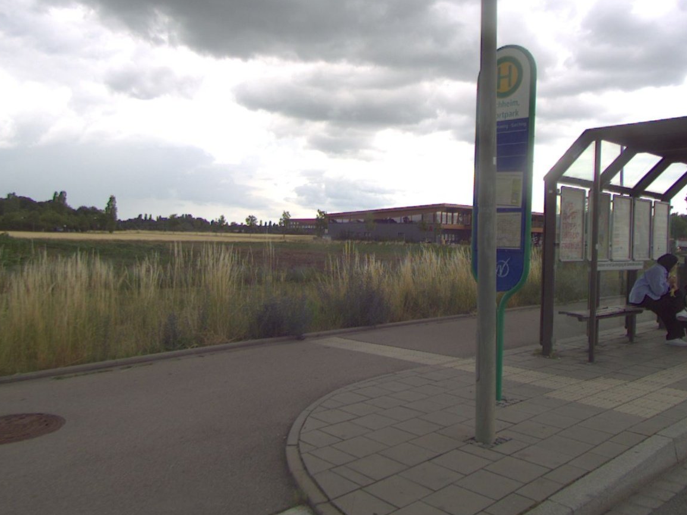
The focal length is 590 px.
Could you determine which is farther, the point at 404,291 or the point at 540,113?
the point at 404,291

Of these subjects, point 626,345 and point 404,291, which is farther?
point 404,291

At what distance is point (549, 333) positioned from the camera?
8711 millimetres

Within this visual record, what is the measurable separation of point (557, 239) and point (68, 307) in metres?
5.80

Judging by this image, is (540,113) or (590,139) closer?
(540,113)

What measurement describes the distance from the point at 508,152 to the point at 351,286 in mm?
4816

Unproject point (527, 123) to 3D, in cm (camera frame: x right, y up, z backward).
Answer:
(152, 106, -493)

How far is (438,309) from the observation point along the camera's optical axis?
1085 centimetres

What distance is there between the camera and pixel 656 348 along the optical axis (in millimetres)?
7614

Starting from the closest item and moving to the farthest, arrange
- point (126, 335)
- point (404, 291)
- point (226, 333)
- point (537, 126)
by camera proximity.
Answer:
point (537, 126)
point (126, 335)
point (226, 333)
point (404, 291)

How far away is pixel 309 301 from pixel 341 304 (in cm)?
52

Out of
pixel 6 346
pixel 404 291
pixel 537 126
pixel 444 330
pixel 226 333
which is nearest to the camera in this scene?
pixel 537 126

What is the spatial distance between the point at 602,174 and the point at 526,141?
7.45ft

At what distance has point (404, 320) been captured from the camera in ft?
32.5

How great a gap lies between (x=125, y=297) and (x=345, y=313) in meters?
6.65

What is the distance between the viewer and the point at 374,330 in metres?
9.03

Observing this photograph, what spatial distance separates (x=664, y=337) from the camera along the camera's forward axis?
8.32 metres

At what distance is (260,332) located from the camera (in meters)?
8.14

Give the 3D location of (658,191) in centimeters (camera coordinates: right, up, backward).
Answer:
(495, 99, -952)

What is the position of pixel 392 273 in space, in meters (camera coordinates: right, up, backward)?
(0.85, -0.27, -10.44)

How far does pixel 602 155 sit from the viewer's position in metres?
6.74

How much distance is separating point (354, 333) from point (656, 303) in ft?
13.6

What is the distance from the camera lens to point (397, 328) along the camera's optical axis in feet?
30.4
